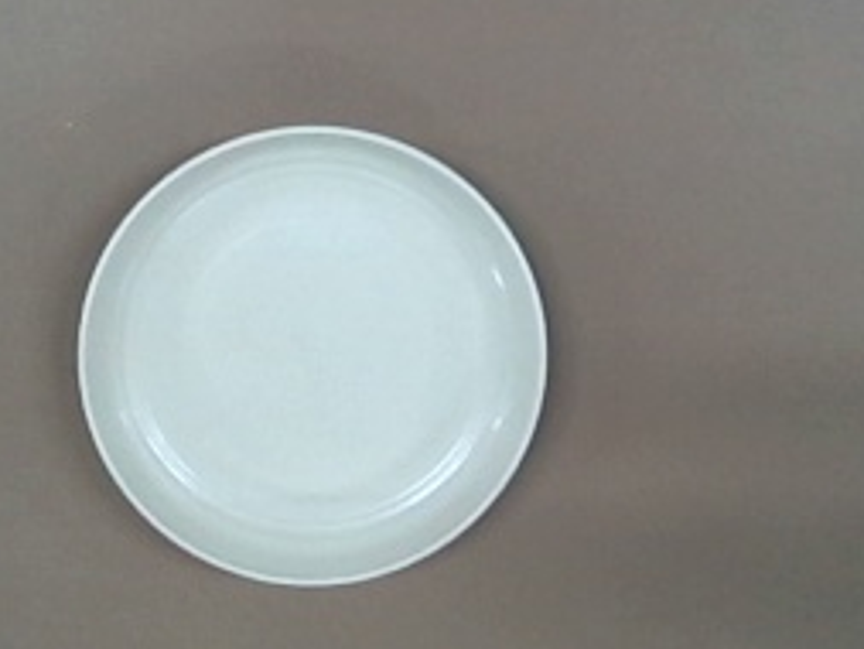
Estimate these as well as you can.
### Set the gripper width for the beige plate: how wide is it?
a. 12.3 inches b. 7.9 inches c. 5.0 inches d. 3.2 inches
b.

